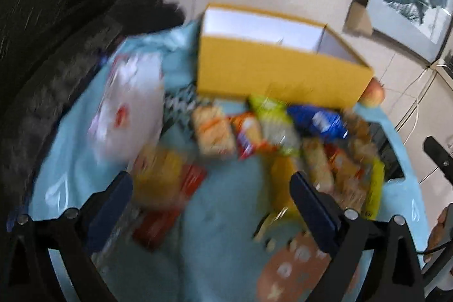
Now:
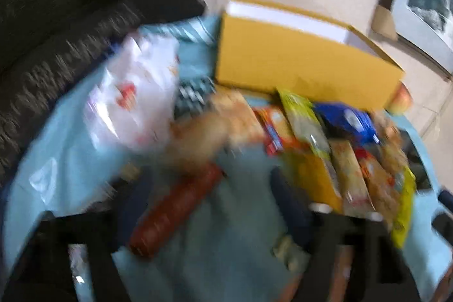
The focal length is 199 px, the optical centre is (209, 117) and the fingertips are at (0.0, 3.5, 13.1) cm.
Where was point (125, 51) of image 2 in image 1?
[115, 73]
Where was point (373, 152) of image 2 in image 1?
[342, 147]
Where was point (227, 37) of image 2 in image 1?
[204, 53]
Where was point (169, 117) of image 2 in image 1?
[158, 131]
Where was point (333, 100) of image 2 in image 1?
[305, 101]
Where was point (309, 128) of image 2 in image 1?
[279, 130]
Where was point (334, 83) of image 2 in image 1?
[306, 86]
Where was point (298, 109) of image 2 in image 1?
[270, 114]
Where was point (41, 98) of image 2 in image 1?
[44, 123]
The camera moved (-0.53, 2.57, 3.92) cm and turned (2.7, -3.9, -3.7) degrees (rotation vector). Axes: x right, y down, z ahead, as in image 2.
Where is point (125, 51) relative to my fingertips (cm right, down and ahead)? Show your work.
In image 1: (115, 73)
Lens distortion: too large to triangulate
Estimated depth: about 20.7 cm
Right of the camera: about -9.8 cm
Down from the camera: about -7.6 cm
From the fingertips = (right, down, depth) - fingertips = (-9.8, -7.6, 20.7) - (0.0, 3.5, 13.1) = (-9.8, -11.1, 7.6) cm
Between the fingers? no
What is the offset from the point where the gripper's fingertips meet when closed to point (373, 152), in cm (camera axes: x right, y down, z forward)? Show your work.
In image 1: (342, 147)
Lens distortion: too large to triangulate
Estimated depth: about 22.0 cm
Right of the camera: about 24.5 cm
Down from the camera: about 5.3 cm
From the fingertips = (right, down, depth) - fingertips = (24.5, 5.3, 22.0) - (0.0, 3.5, 13.1) = (24.5, 1.8, 8.9) cm
Between the fingers? no
